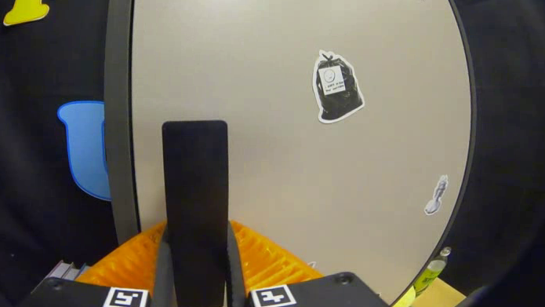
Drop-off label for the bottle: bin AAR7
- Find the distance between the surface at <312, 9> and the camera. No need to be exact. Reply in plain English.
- The distance from the camera to the surface at <312, 9> is 162 millimeters.
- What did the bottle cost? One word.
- Unknown
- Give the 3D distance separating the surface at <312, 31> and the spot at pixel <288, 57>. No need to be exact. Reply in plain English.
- The 3D distance between the surface at <312, 31> and the spot at pixel <288, 57> comes to 33 millimeters.
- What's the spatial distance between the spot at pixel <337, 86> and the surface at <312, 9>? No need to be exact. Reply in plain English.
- As the crow flies, the spot at pixel <337, 86> to the surface at <312, 9> is 68 millimeters.
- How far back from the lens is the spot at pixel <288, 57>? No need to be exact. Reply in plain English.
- The spot at pixel <288, 57> is at a depth of 161 millimeters.
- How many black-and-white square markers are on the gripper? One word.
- Two
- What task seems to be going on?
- Reaching toward a pale panel
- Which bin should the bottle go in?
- The bottle should go in bin AAR7.
